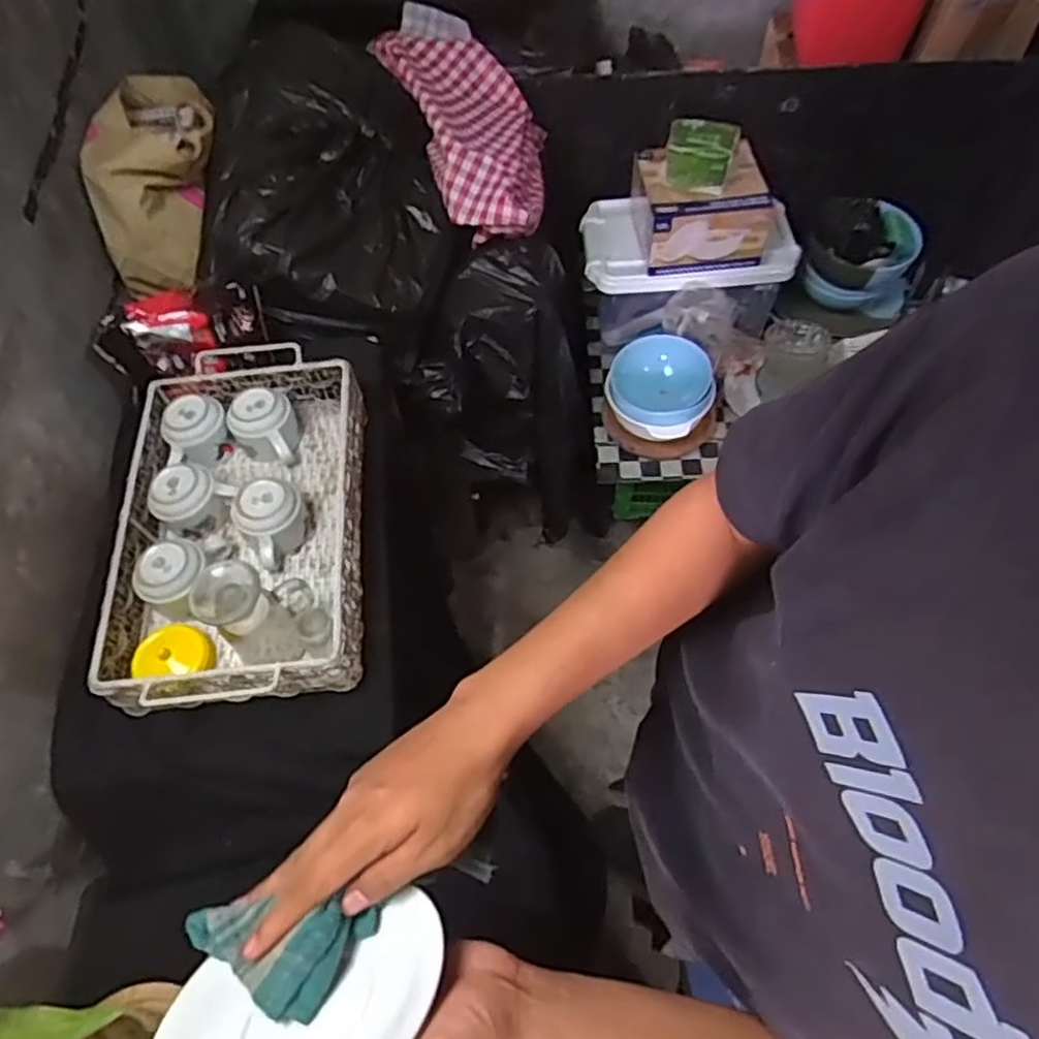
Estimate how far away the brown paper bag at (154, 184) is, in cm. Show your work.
Opposite edges: (155, 74), (131, 293)
Actual span ≈ 29.8 cm
Apparent span = sqrt((155 - 131)^2 + (293 - 74)^2) = 220 px
Focal length ≈ 720 px
Depth = focal length * actual span / apparent span = 720 * 29.8 / 220 = 97.5 cm
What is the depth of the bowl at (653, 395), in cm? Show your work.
Opposite edges: (604, 388), (716, 388)
Actual span ≈ 18.7 cm
Apparent span = 716 - 604 = 112 px
Depth = focal length * actual span / apparent span = 720 * 18.7 / 112 = 120.2 cm
